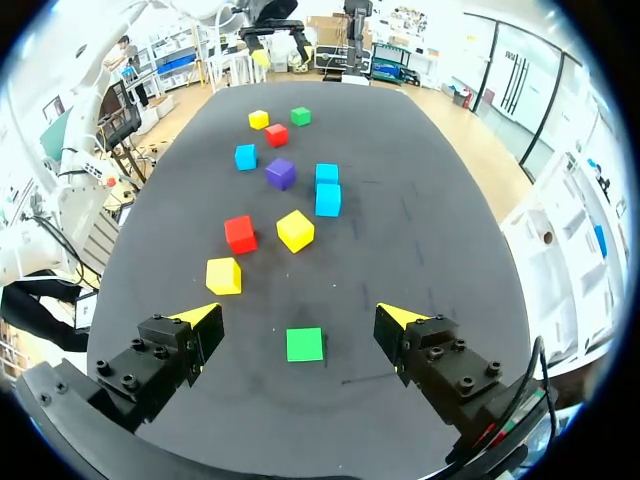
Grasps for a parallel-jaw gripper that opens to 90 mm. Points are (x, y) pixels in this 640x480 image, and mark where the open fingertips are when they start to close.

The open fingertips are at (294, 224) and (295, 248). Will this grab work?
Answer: No

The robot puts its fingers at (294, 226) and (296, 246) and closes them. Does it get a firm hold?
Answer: No

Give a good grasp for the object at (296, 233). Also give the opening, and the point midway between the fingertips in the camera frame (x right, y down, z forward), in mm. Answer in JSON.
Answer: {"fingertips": [[287, 210], [305, 266]], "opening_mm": 80, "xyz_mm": [-13, 3, 249]}

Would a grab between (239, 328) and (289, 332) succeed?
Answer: No

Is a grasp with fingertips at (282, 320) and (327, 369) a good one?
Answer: Yes

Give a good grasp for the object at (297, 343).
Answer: [[278, 346], [331, 344]]

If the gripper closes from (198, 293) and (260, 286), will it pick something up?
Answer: Yes

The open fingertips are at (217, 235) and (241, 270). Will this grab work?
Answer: No

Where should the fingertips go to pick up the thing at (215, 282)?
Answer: [[199, 276], [258, 274]]

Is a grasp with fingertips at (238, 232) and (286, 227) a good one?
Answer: No

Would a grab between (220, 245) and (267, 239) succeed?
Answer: Yes

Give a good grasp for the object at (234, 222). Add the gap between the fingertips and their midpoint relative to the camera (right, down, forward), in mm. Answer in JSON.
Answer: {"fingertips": [[223, 245], [264, 233]], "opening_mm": 52, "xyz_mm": [-76, 7, 246]}

